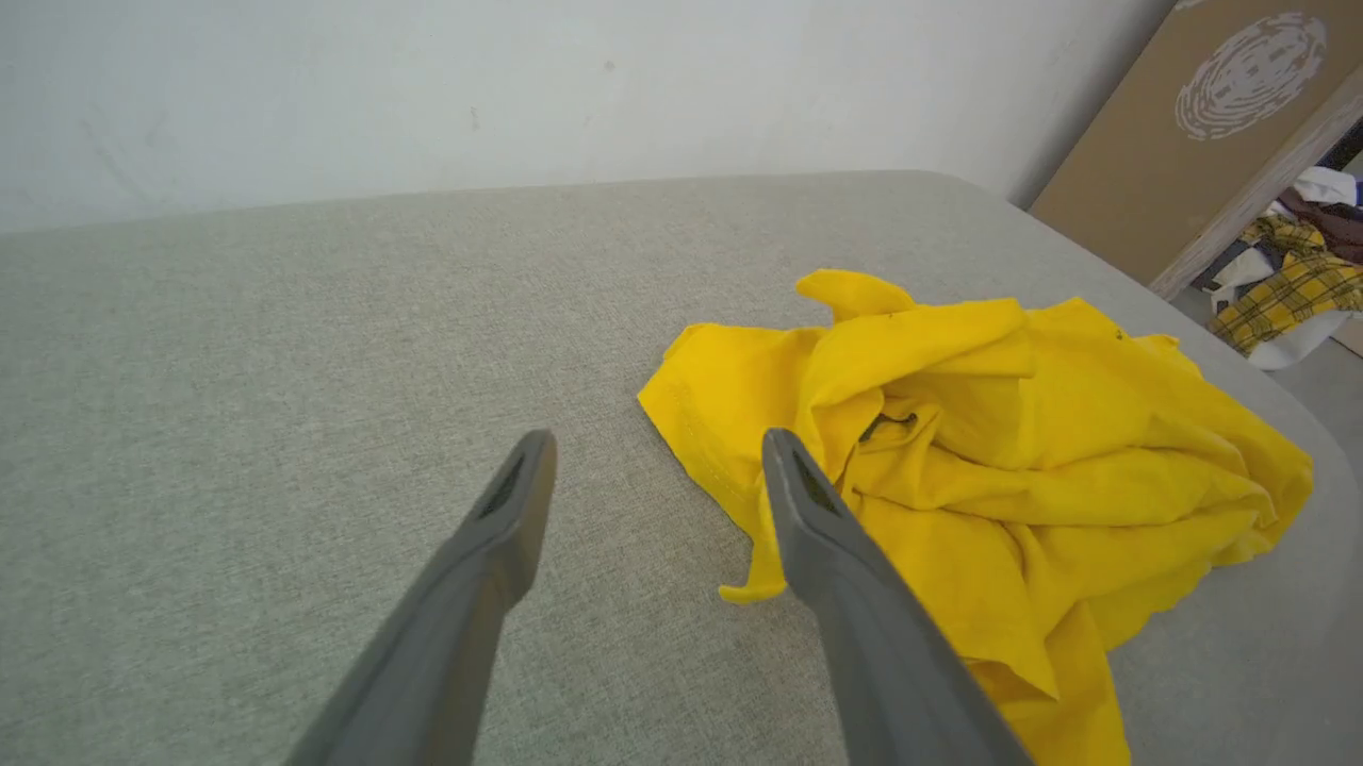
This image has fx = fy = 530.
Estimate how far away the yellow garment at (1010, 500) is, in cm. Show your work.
Actual size ≈ 24.1 cm
Endpoints: (685, 329), (1186, 593)
Size in pixels = √((1186 - 685)² + (593 - 329)²) = 566 px
Distance = focal length · actual size / size in pixels = 530 · 24.1 / 566 = 22.6 cm
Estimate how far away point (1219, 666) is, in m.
0.214
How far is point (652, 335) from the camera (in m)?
0.260
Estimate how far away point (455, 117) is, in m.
0.456
